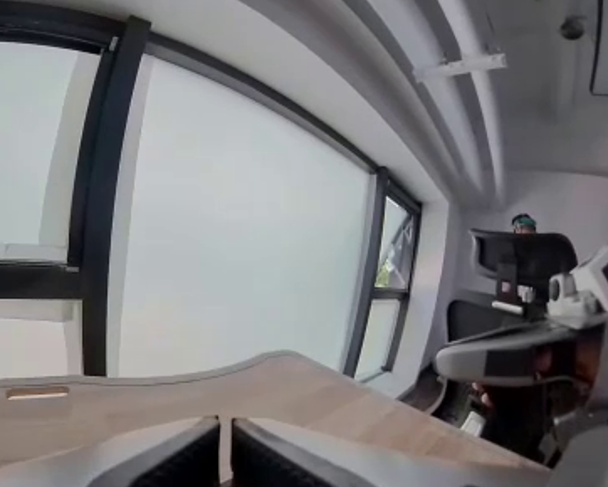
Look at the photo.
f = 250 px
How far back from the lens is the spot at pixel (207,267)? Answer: 95.5 cm
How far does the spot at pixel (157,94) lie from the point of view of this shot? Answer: 77.8 cm
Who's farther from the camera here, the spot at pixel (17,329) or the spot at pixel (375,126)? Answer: the spot at pixel (375,126)
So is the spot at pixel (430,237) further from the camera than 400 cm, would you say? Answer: no
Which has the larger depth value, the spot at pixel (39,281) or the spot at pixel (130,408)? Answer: the spot at pixel (39,281)
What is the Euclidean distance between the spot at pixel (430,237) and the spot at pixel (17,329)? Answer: 303.9 cm
